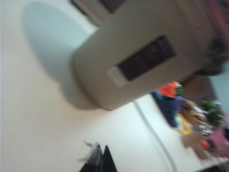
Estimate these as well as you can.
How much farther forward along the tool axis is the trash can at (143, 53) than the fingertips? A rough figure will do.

22 centimeters

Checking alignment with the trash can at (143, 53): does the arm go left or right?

right

